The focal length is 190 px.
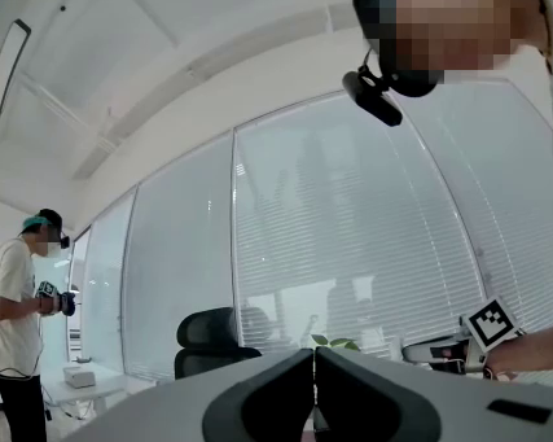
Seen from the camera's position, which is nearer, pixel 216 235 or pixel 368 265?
pixel 368 265

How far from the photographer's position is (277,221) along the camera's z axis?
3.210ft

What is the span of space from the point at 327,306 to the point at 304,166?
723 mm

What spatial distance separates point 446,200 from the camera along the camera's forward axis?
69.2 cm

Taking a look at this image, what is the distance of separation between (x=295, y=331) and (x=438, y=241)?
2.376ft

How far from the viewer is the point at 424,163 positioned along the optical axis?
80.1 centimetres

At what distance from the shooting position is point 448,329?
486 mm

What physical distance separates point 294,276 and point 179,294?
69.8cm

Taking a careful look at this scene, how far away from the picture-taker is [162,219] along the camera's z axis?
1.370m

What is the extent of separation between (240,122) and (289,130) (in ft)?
1.410

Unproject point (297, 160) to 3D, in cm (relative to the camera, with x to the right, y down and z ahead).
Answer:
(10.8, -34.1, 109.1)

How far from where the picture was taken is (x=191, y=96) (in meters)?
2.068

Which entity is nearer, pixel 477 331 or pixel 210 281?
pixel 477 331

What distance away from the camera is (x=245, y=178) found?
46.61 inches

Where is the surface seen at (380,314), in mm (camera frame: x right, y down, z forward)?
(397, 357, 628)

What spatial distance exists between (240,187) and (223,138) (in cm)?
53.4

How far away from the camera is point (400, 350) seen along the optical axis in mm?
248

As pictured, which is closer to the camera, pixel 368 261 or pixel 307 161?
pixel 368 261

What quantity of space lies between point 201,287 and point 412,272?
3.371ft

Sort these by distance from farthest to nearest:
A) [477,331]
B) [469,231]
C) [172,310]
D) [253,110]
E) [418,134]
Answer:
1. [253,110]
2. [172,310]
3. [418,134]
4. [469,231]
5. [477,331]

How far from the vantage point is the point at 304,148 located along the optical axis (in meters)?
1.108

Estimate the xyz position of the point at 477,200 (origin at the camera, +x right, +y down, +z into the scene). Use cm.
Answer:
(90.2, -14.4, 62.6)

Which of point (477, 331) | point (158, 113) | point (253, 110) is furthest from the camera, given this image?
point (158, 113)
